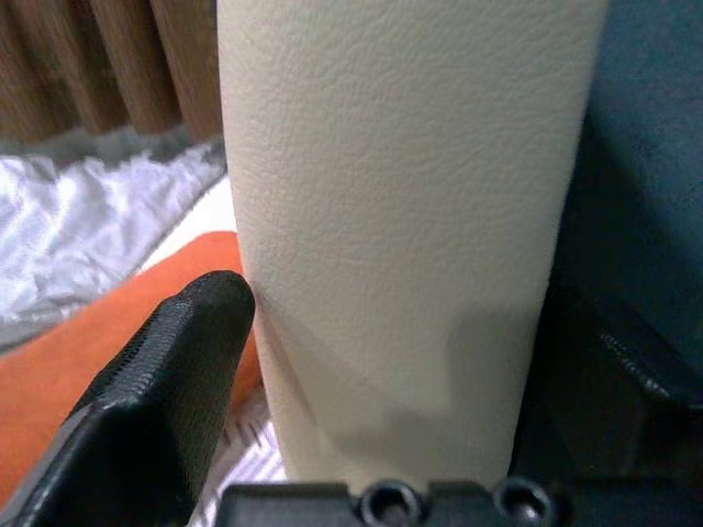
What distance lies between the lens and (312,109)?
6.7cm

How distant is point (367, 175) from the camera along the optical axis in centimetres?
6.8

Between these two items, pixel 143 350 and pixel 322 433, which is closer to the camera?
pixel 143 350

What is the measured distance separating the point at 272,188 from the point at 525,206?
42mm

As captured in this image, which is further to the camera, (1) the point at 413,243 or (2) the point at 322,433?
(2) the point at 322,433

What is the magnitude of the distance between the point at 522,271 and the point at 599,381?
0.069ft

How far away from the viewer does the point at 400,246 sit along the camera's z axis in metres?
0.072

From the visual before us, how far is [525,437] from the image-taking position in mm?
102

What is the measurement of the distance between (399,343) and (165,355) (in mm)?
40

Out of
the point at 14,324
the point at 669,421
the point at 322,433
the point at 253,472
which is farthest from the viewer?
the point at 14,324

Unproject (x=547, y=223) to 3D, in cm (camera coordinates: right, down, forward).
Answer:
(3.1, -0.6, 7.0)

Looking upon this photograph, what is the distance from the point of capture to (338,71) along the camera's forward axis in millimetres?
63

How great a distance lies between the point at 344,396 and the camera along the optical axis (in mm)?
96

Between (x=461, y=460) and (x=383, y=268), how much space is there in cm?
5.3

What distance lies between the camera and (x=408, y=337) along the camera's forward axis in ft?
0.267

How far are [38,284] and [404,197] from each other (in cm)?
77.5

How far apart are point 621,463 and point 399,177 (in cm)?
5.5

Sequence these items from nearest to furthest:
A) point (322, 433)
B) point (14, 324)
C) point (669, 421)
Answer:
1. point (669, 421)
2. point (322, 433)
3. point (14, 324)

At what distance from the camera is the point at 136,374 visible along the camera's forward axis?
6.2cm

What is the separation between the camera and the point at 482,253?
71mm

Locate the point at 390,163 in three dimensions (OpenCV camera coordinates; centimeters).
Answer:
(0.6, -1.4, 6.6)

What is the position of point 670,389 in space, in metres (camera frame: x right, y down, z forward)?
(0.043, 0.018, 0.060)

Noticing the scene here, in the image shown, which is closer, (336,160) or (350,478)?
(336,160)
